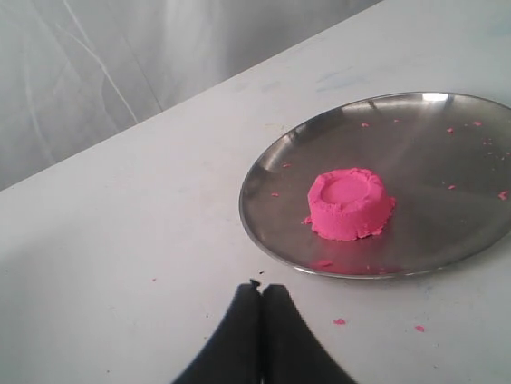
[request] check: width of the dough < 0.098 metres? Return a boolean.
[reply] True
[request] dist the plate seen at (438, 232) to the dough seen at (349, 202)?
[reply] Around 0.068 metres.
[request] Compute the depth of the dough in camera coordinates.
[reply] Around 0.349 metres.
